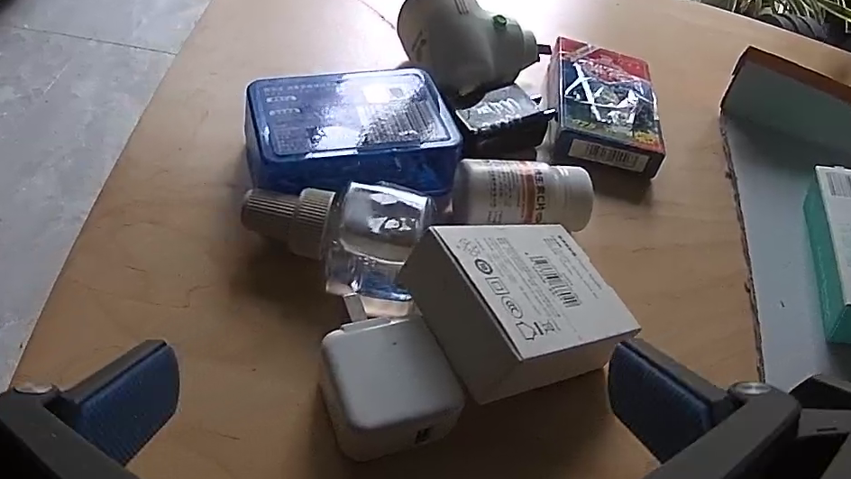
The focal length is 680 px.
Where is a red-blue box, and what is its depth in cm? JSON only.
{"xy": [607, 110], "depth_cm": 33.8}
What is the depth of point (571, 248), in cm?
25.9
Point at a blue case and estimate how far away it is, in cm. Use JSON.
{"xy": [350, 128], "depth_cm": 27.9}
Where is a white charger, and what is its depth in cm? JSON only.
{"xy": [390, 394], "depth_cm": 20.5}
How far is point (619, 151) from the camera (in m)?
0.32
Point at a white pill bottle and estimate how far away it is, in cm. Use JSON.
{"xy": [521, 191], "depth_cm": 27.1}
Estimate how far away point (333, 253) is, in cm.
24.8
